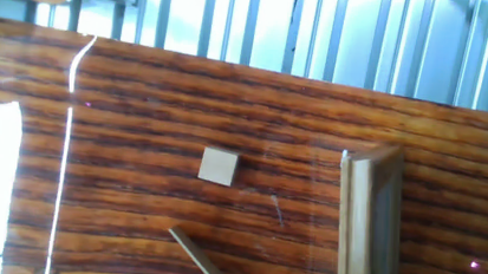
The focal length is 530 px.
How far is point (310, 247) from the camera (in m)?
0.527
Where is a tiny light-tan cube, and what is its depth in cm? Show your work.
Location: (220, 160)
Endpoints: (201, 161), (234, 170)
Apparent size = sqrt((234 - 201)^2 + (170 - 161)^2) = 34 px
Actual size: about 3.1 cm
Distance = focal length * actual size / apparent size = 530 * 3.1 / 34 = 48.3 cm
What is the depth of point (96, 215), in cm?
51.7
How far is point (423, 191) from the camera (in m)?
0.521
